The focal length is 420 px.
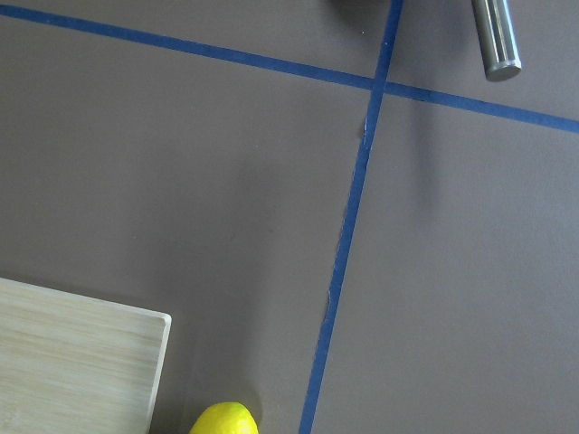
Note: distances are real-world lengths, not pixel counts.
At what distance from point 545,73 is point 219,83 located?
0.275 meters

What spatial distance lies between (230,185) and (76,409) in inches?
8.76

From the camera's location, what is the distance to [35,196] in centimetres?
35.5

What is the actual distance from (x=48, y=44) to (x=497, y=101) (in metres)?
0.386

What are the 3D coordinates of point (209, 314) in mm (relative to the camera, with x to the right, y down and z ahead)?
(-68, 83, 351)

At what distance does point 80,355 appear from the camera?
343 millimetres

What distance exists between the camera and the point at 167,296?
1.153 feet

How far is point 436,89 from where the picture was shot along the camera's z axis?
353 millimetres

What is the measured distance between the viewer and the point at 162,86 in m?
0.356

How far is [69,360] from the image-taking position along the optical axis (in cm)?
34.2

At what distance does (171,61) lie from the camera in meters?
0.357

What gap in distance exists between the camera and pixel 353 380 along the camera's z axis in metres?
0.348

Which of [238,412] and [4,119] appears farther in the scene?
[4,119]

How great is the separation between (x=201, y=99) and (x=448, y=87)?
0.686 feet

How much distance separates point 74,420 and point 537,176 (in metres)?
0.433

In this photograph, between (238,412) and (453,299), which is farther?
(453,299)

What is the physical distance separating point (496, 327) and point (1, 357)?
409mm

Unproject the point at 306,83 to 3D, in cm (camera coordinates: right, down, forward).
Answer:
(1.3, -11.2, 35.4)

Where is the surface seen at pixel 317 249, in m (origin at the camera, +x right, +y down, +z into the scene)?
(0.022, 0.028, 0.351)

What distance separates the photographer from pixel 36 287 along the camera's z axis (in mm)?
348
